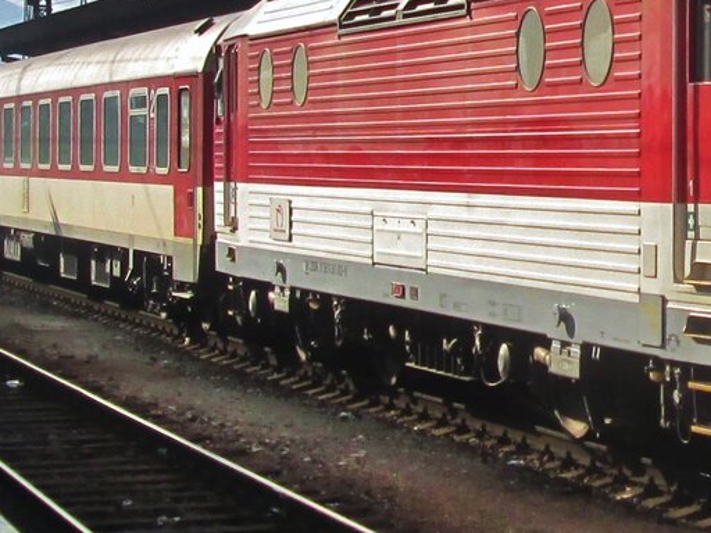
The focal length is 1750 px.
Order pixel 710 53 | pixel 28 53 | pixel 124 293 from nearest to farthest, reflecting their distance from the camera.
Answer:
pixel 710 53, pixel 124 293, pixel 28 53

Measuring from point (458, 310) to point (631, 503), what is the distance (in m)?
2.33

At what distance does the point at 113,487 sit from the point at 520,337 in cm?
292

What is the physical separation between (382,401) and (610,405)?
169 inches

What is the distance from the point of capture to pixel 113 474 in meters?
12.5

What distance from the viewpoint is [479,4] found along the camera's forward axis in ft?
38.8

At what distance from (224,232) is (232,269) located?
0.57 m

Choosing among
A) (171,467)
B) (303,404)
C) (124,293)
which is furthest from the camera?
(124,293)

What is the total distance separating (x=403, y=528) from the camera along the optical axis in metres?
10.2

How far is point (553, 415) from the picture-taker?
1294cm

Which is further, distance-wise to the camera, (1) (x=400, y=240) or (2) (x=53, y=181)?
(2) (x=53, y=181)

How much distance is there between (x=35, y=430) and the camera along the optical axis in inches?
568

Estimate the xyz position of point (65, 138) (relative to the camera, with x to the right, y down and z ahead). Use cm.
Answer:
(-412, -184, 2540)

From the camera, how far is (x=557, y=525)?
1013 centimetres

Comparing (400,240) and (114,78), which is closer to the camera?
(400,240)

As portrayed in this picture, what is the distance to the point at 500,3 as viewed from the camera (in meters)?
11.5

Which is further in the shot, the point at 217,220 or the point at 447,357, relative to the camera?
the point at 217,220

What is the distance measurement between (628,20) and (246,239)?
25.2ft

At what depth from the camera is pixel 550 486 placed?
11.3 meters

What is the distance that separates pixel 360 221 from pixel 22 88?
51.5 ft

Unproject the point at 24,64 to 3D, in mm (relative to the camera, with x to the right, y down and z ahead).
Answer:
(-5489, -3371, 29578)

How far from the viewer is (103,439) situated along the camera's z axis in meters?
13.9

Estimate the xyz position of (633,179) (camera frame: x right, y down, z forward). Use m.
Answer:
(1.61, -0.50, 10.00)
